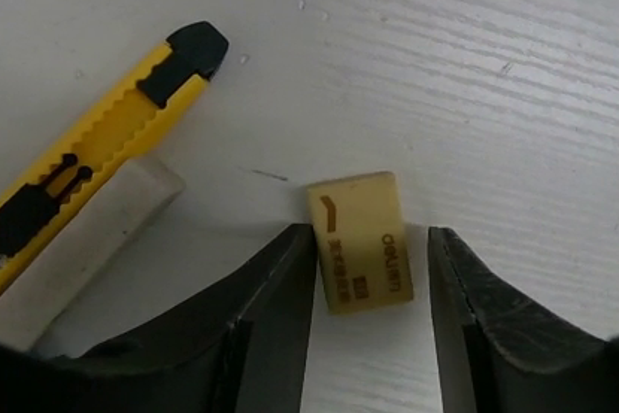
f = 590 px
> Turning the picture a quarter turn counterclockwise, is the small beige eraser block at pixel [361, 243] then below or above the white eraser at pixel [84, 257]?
above
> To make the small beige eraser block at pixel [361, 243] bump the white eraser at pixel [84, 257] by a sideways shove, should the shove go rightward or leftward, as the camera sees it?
leftward
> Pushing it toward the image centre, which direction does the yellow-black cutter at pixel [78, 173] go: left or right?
right
